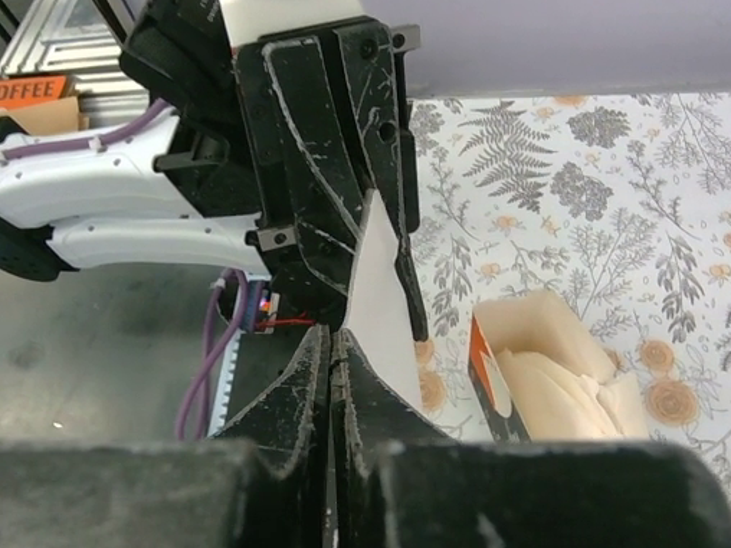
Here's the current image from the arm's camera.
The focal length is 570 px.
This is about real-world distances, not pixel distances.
how far away is point column 400, row 285 from point column 156, row 220 Answer: 27.4 centimeters.
How far off is point column 190, row 217 from whoever took this picture? Answer: 41.7 centimeters.
Find the distance between point column 123, row 171 and the camera. Answer: 36.8 centimeters.
Along the viewing direction, how far away is point column 533, row 538? Answer: 3.1 centimeters.
Tell me the distance between the camera and point column 156, row 220. Answer: 42.1 centimeters.
